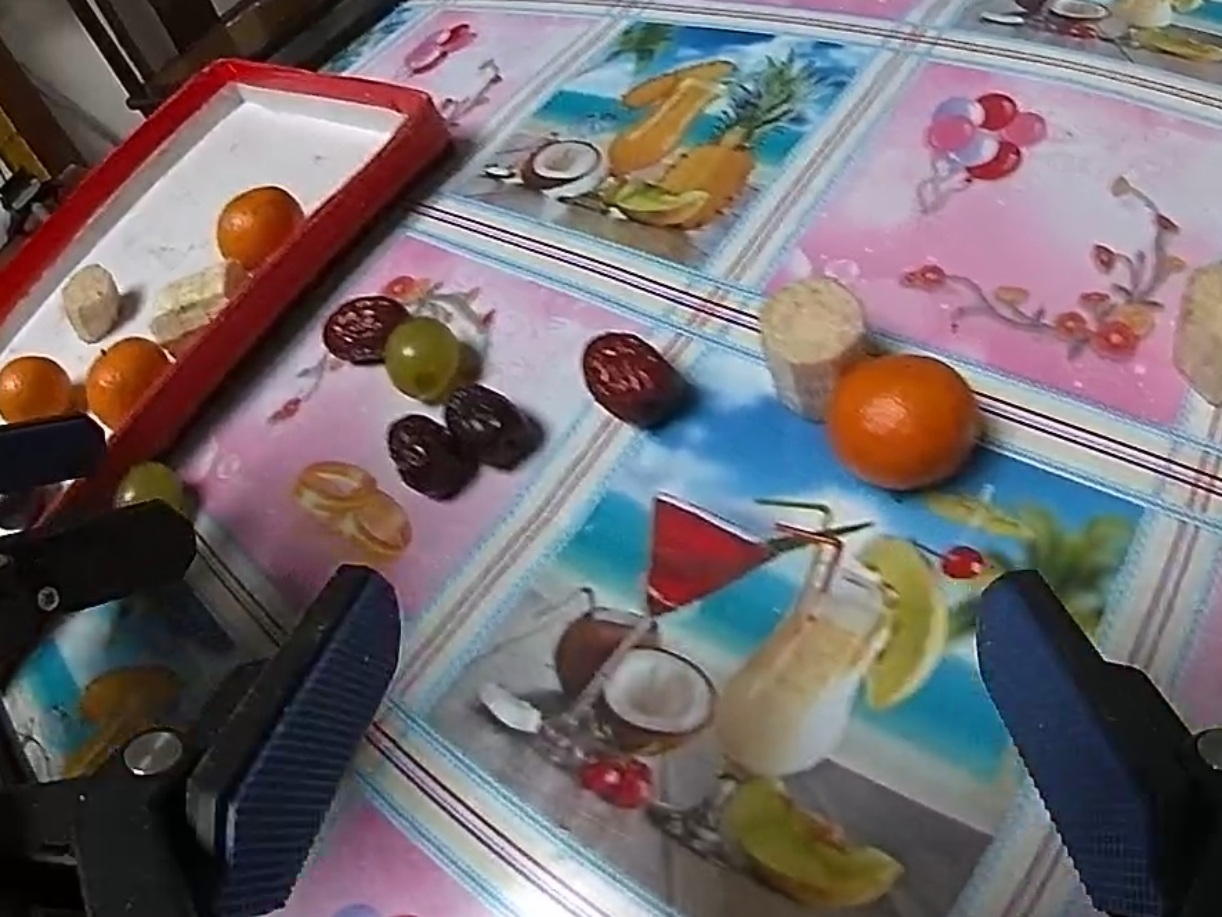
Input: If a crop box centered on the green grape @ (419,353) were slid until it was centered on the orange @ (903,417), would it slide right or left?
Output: Right.
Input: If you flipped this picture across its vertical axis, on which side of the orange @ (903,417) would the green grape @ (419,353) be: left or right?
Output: Right.
